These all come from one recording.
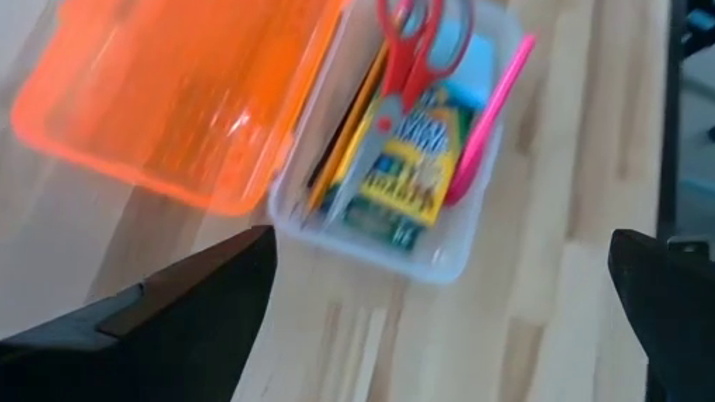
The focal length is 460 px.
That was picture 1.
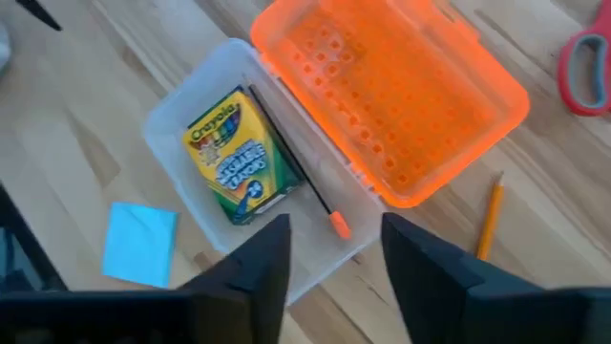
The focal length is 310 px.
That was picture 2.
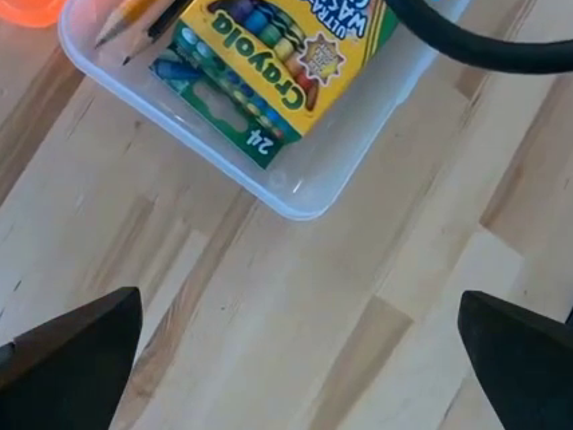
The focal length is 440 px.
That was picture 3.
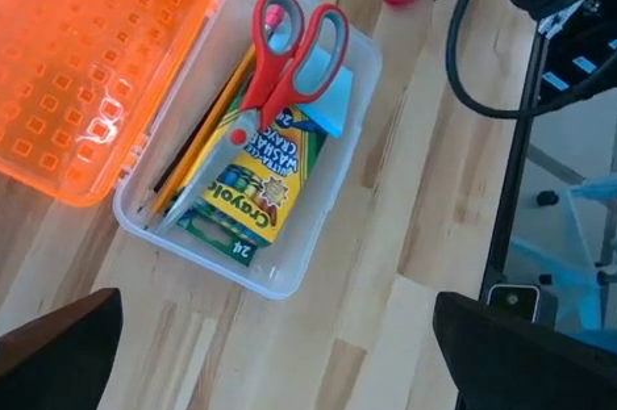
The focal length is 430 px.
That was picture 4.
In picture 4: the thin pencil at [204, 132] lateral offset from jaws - Left: 4 centimetres
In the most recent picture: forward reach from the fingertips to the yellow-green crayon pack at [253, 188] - 18 centimetres
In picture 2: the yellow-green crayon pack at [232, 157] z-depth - 27 centimetres
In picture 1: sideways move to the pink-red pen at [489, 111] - Right: 5 centimetres
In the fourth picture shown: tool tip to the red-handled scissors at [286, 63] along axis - 22 centimetres
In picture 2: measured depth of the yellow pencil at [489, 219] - 25 centimetres
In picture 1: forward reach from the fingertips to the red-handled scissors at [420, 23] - 23 centimetres
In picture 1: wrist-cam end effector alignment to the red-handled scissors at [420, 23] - Left: 0 centimetres and up: 4 centimetres
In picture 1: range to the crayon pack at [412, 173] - 31 centimetres
